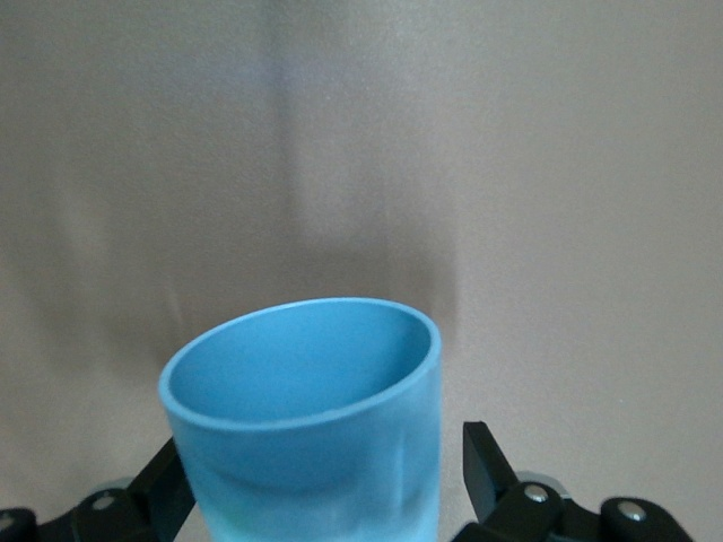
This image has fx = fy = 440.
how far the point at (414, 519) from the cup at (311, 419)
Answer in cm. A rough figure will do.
~7 cm.
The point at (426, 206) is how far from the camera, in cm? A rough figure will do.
~16 cm.
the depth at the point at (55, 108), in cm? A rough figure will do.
~14 cm.
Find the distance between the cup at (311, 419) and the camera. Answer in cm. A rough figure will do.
~10 cm.
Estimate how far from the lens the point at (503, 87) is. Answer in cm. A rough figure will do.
~16 cm.
